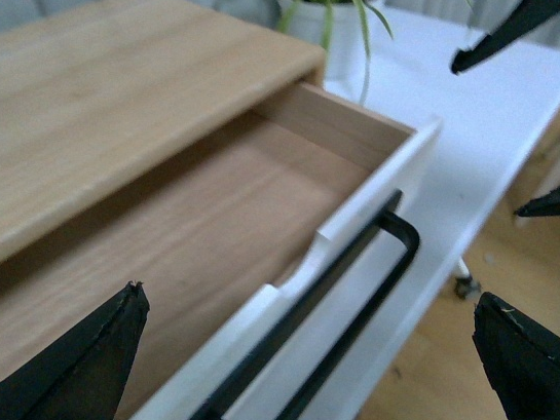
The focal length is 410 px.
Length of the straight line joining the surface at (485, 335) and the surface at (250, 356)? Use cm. 12.0 centimeters.
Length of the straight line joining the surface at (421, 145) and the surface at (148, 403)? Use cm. 21.3 centimeters.
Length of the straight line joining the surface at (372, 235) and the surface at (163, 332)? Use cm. 14.5 centimeters.
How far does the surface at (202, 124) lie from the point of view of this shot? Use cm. 27.0 centimeters.
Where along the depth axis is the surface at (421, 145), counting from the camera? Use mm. 266 millimeters.
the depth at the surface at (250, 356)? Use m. 0.192 meters.
